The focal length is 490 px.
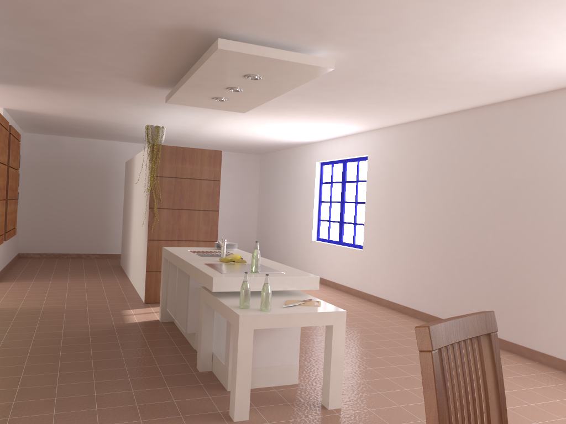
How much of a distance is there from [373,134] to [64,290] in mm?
4891

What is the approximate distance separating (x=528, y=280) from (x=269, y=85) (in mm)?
3033

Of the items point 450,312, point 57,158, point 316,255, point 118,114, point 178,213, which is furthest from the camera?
point 57,158

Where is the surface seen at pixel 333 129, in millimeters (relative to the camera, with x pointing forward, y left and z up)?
(7338, -757, 1237)

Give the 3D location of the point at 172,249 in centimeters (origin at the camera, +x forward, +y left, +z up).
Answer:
(509, 114, -39)

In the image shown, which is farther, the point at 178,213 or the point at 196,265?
the point at 178,213

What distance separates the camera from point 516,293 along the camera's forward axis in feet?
15.7

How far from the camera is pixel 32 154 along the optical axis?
9795 millimetres

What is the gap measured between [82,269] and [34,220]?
2.01 meters

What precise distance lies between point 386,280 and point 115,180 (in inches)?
251

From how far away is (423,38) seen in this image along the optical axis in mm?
3328

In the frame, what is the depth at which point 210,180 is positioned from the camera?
6.43 meters

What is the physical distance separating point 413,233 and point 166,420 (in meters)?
4.21

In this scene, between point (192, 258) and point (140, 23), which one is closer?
point (140, 23)

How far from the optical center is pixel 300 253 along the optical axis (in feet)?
30.7

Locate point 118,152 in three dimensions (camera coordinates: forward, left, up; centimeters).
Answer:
(1042, 351, 126)

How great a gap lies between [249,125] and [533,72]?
14.0ft

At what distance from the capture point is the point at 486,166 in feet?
17.0

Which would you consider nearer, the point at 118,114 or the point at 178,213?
the point at 178,213

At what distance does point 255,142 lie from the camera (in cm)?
932

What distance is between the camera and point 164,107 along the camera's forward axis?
20.7 ft

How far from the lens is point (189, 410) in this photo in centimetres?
307

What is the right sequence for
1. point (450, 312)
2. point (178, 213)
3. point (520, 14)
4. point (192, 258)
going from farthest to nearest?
point (178, 213)
point (450, 312)
point (192, 258)
point (520, 14)
